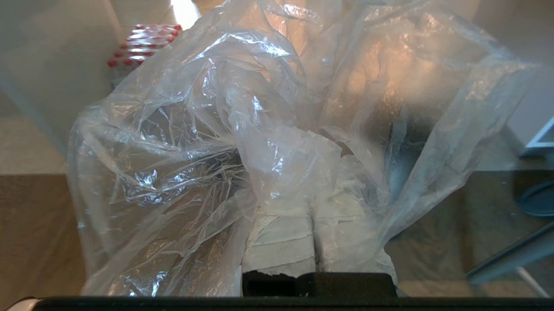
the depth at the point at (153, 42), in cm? 118.3 cm
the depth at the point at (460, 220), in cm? 81.5 cm
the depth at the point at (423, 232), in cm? 79.0 cm
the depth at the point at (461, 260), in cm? 73.6 cm
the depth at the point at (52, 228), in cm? 80.9 cm
